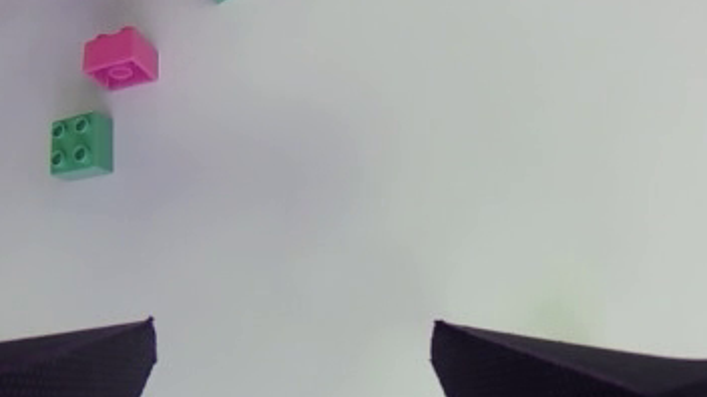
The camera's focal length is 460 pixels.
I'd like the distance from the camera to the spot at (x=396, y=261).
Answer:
21.6 centimeters.
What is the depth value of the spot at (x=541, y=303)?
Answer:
21.1 centimeters.
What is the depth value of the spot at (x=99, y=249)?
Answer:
21.9 centimeters.
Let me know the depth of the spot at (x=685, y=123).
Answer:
22.3 centimeters.
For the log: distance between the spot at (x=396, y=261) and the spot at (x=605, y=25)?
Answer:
19.0 centimeters.
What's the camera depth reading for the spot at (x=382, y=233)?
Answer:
21.8 centimeters.
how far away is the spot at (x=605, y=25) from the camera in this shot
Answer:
23.2 centimeters.
